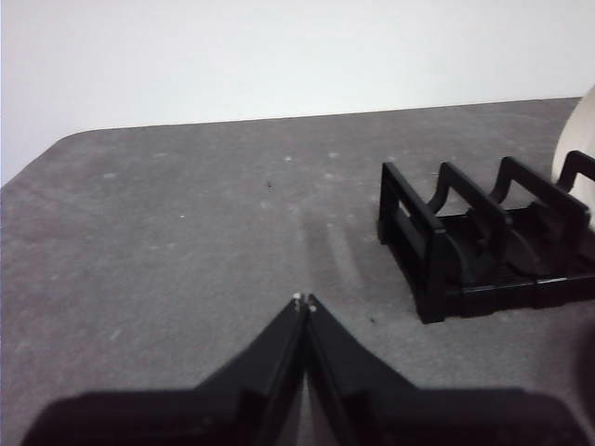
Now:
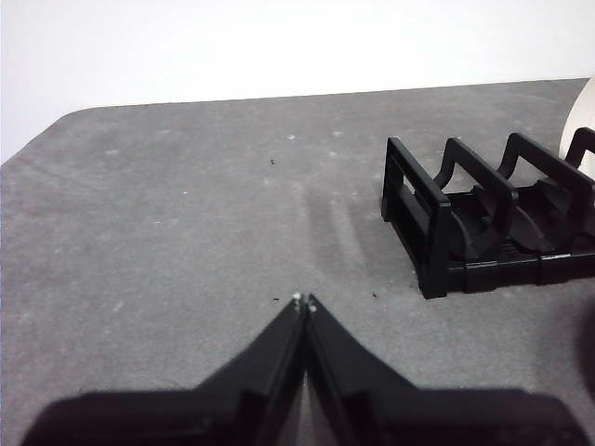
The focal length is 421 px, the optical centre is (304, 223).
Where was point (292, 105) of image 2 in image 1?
[288, 127]
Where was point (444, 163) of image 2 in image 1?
[439, 186]
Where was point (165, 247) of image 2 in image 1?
[162, 272]
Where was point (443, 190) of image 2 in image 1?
[438, 213]
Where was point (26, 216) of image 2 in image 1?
[23, 241]
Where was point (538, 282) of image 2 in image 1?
[535, 305]
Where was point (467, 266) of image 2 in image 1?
[463, 290]
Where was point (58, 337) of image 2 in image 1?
[54, 367]
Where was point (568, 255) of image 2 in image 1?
[564, 279]
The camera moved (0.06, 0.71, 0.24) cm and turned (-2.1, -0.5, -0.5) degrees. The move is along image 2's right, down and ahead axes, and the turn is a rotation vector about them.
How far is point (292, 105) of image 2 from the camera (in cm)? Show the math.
In image 1: (288, 127)
Lens distortion: small
With the camera's turn undone = (288, 127) rotated by (2.1, 0.5, 0.5) degrees = (292, 111)
Parallax in y = 111 - 105 = 6 px, too small to triangulate
Estimated depth ~ 69.8 cm
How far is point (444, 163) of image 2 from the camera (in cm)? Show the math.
In image 1: (439, 186)
Lens distortion: small
With the camera's turn undone = (439, 186) rotated by (2.1, 0.5, 0.5) degrees = (444, 171)
Parallax in y = 171 - 163 = 8 px, too small to triangulate
Estimated depth ~ 37.2 cm
